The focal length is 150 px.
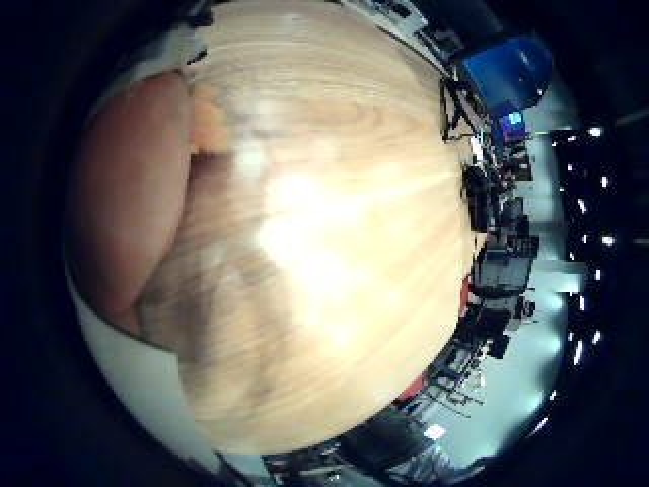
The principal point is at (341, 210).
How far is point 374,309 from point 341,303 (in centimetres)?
3.4

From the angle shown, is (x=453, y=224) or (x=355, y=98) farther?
(x=453, y=224)

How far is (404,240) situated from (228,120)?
0.519 ft

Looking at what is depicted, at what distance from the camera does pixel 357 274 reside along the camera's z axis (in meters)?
0.11

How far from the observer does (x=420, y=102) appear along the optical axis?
0.527 ft

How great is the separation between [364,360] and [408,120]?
0.821 feet

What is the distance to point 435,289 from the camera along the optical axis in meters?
0.16

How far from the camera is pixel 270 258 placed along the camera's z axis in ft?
0.26

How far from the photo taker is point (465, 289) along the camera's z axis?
1004 millimetres

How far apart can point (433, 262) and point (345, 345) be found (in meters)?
0.13

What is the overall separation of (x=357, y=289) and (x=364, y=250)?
2.9 cm

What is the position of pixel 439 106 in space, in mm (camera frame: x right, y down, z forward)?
(274, -315, 299)

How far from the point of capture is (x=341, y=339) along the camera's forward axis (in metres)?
0.10

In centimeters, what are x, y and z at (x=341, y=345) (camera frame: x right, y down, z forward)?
(0.3, 9.7, 10.0)

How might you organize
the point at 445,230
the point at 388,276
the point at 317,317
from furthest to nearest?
the point at 445,230 → the point at 388,276 → the point at 317,317

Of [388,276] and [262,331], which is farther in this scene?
[388,276]

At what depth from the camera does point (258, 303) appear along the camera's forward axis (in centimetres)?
7.4

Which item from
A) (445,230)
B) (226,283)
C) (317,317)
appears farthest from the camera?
(445,230)

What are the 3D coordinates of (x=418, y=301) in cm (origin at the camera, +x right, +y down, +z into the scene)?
(9.0, 8.7, 14.6)

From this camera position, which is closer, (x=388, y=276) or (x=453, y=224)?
(x=388, y=276)

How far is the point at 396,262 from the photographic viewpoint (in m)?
0.12

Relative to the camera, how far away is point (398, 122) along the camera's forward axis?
0.13 meters

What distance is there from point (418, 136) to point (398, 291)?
0.17m
